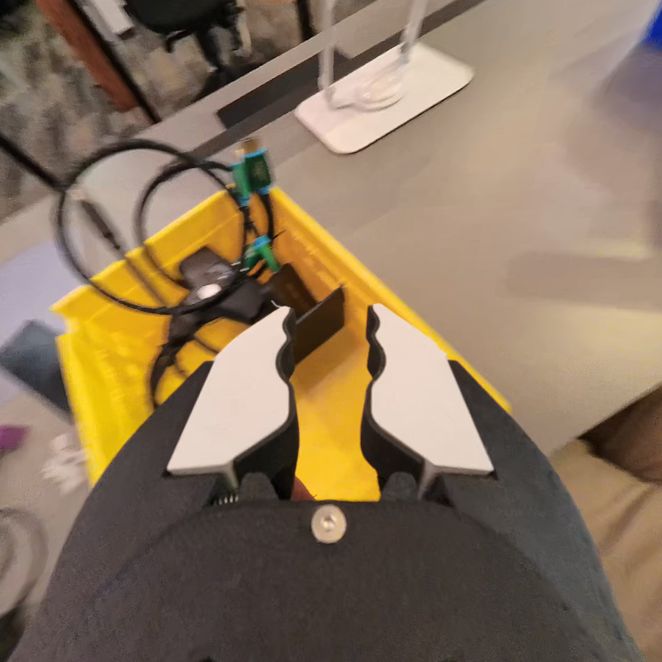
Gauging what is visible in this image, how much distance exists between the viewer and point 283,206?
0.242 metres

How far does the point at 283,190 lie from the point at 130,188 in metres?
0.285

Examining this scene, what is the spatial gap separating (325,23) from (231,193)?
0.879 ft

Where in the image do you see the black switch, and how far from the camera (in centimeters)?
(206, 276), 25.9 centimeters

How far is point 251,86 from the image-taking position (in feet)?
1.708

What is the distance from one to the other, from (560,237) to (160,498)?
37.4cm

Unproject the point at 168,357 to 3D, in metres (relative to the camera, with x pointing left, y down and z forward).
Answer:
(0.143, 0.024, 0.245)

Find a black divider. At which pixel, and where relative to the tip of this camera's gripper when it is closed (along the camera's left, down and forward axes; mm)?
(319, 326), offset (11, 6, 101)

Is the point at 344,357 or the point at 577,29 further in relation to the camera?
the point at 577,29

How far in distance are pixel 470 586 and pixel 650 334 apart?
1.036ft

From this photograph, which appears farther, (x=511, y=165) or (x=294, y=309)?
(x=511, y=165)

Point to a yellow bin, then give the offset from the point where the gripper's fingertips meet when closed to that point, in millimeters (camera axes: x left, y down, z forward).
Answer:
[107, 343], offset (206, 22, 114)

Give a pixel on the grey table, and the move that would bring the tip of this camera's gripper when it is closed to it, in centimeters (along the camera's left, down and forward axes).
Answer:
[465, 222], offset (-15.2, -11.2, 17.0)

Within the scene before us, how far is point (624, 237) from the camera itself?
0.883 feet

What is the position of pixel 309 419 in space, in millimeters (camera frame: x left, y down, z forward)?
(20, 82, 259)

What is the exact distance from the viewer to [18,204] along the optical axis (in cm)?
185.6

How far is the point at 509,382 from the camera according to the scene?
0.792ft

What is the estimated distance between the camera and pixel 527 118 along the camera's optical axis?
35.2 cm

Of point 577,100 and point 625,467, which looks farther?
point 577,100

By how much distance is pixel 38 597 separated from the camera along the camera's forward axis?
256 millimetres

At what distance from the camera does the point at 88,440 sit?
181 mm
